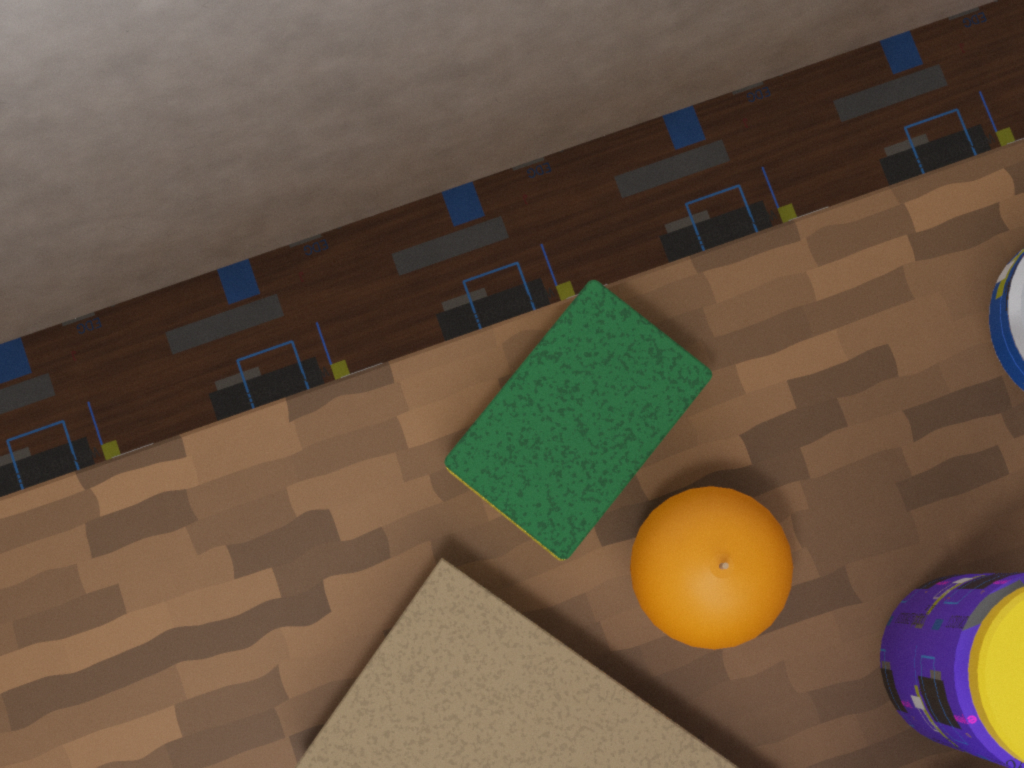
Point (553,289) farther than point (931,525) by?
Around 37.8 in.
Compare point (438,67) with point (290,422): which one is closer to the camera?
Point (290,422).
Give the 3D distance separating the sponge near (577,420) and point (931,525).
Around 6.6 in.
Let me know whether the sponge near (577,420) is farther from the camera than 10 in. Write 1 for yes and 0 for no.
1
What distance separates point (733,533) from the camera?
Around 24.0 in.
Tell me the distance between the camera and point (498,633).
Around 24.8 in.
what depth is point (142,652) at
Around 26.1 in.
